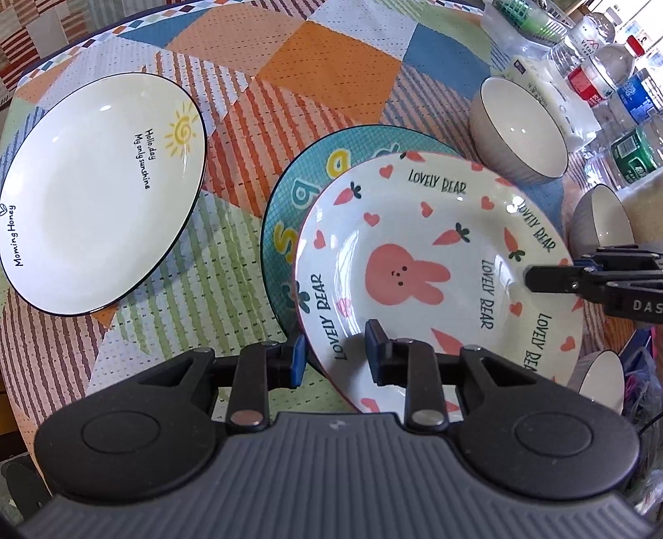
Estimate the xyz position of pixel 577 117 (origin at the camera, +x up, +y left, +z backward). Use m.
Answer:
(0.185, -0.323, -0.286)

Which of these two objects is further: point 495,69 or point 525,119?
point 495,69

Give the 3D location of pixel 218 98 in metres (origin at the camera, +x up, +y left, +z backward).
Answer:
(0.139, 0.103, -0.235)

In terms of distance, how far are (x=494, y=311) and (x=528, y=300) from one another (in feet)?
0.093

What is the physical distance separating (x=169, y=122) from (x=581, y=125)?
47.2 cm

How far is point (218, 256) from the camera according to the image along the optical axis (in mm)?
204

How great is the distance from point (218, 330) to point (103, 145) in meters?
0.186

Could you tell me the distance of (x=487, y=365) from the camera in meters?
0.086

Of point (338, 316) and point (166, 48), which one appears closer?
point (338, 316)

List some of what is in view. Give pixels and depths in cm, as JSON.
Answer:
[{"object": "bunny plate", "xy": [414, 257], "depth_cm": 19.0}, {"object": "teal plate", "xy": [307, 174], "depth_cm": 20.3}, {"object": "sun plate", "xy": [100, 195], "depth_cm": 18.8}]

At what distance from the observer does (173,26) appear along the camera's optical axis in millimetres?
249

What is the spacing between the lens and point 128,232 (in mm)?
187

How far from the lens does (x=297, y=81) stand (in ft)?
0.846

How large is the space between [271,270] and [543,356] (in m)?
0.184

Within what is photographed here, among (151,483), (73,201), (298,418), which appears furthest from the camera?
(73,201)

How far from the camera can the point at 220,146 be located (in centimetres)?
22.5

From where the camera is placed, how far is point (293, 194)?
0.196m

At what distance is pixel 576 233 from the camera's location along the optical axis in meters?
0.259
